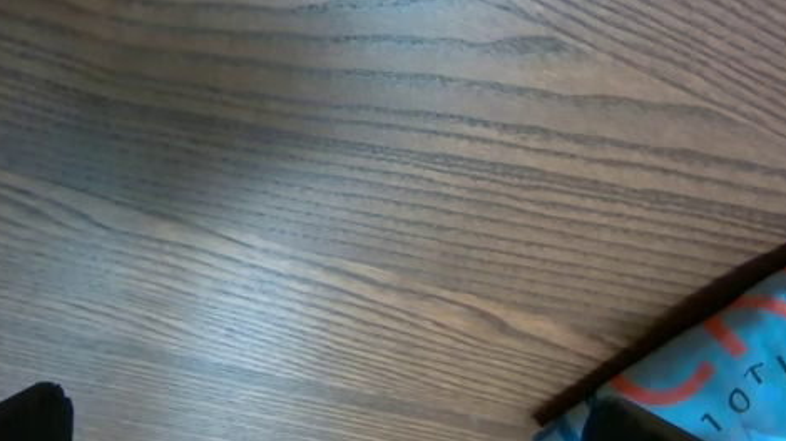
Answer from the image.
Test item: indicate whether the cloth located at <755, 380> is located left or right of the gripper. Reply in plain English.
=> The cloth located at <755, 380>? right.
From the fingertips, how far forward (along the gripper axis) is the cloth located at <755, 380>? Reply in plain English.
=> That'd be 12.7 cm.
